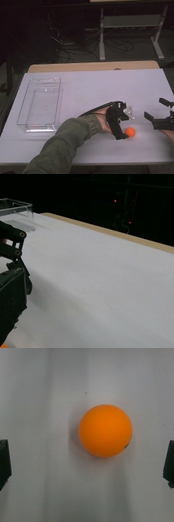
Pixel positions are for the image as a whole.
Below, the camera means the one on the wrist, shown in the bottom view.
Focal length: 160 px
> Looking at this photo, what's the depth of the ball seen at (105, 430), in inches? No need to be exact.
Around 4 inches
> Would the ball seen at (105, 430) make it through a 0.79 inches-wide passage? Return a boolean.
False
